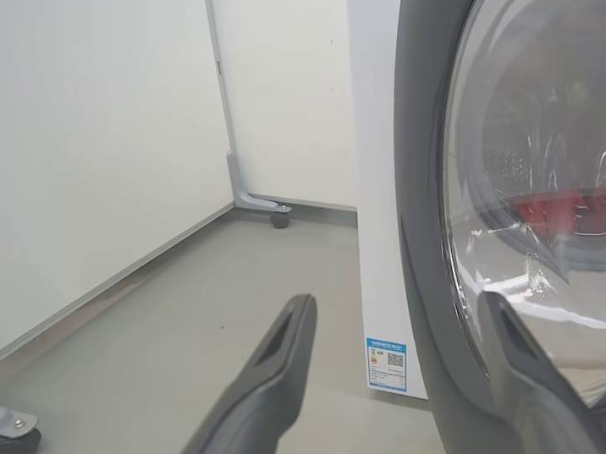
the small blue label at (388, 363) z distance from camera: 59.5 cm
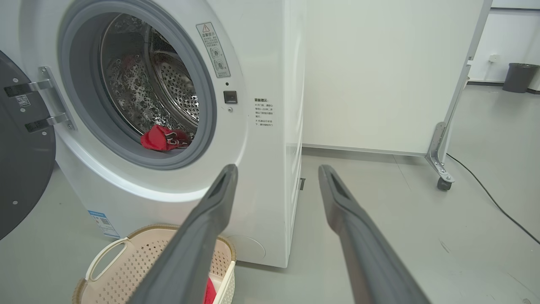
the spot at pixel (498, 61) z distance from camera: 211.3 cm
